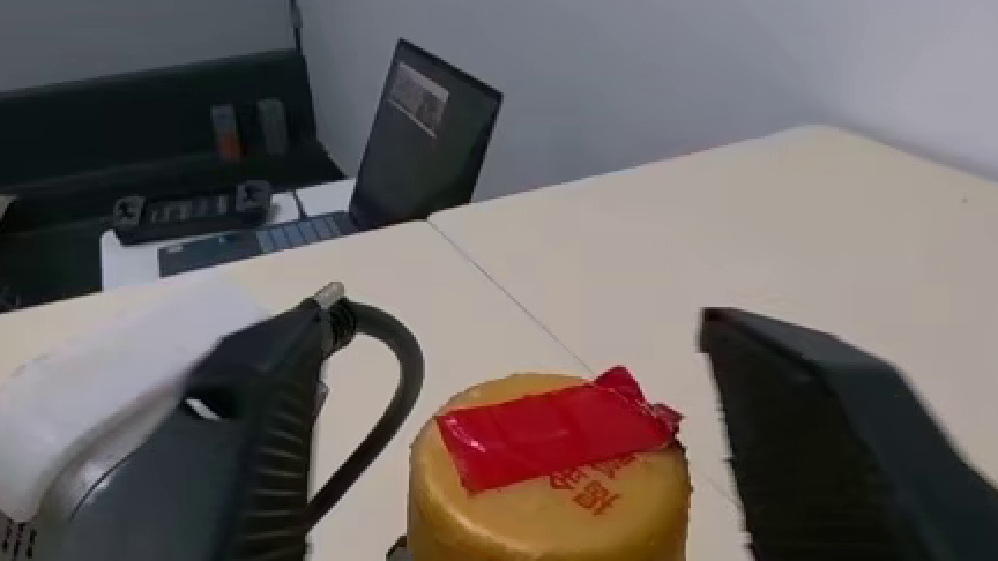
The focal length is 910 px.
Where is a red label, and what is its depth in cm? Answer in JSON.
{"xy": [567, 435], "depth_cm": 9.5}
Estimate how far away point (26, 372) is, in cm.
11.3
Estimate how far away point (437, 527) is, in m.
0.088
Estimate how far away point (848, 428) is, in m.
0.073
